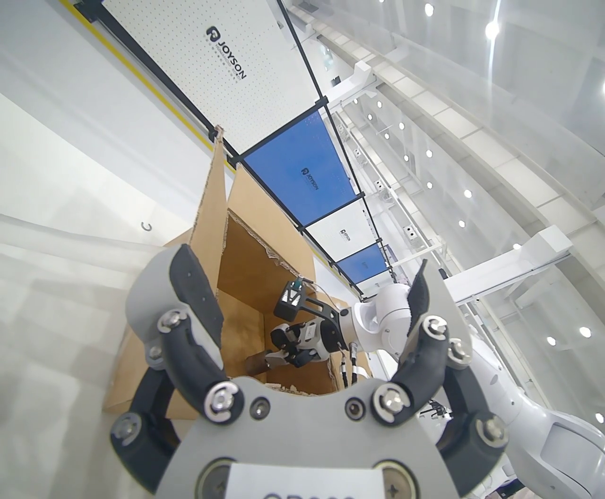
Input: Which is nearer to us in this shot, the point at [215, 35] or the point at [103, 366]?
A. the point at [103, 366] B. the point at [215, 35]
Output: A
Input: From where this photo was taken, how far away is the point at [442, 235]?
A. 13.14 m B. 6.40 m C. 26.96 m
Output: B
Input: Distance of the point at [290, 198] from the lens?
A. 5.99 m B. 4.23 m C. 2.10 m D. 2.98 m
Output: D
